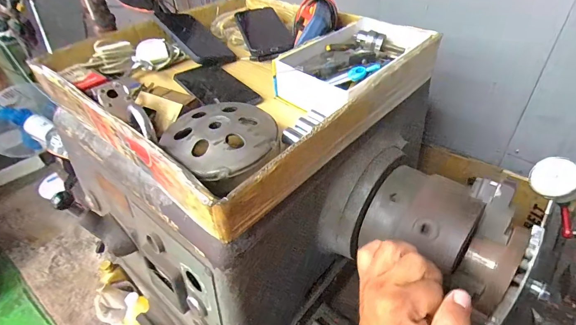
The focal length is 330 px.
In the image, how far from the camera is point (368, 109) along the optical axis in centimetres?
40.0

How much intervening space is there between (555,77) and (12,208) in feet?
7.674

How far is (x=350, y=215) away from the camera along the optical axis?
1.418 ft

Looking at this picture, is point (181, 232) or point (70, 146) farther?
point (70, 146)

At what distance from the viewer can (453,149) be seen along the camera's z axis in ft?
2.797

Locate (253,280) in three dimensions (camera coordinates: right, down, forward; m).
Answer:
(-0.039, 0.137, 0.387)

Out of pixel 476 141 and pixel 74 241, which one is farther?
pixel 74 241

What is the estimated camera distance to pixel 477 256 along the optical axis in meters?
0.390

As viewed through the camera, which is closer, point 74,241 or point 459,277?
point 459,277

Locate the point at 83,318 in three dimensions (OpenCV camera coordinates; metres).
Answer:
(-0.879, 0.671, 1.489)

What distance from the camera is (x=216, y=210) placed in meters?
0.278

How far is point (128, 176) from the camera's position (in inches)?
16.45

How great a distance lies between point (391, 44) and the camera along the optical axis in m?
0.528

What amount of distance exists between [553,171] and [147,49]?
24.41 inches

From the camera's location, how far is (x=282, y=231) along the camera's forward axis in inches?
15.27

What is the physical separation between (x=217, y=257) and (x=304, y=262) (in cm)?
17.0

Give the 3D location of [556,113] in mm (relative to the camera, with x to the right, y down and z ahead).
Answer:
(564, -102, 665)

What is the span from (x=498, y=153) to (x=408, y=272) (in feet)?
2.088

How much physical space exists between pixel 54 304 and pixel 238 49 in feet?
5.087

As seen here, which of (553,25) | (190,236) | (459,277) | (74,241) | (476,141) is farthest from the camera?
(74,241)

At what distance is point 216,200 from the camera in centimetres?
27.3

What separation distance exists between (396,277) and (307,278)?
22.1 cm

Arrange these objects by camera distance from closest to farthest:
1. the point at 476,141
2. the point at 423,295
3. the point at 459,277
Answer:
the point at 423,295, the point at 459,277, the point at 476,141
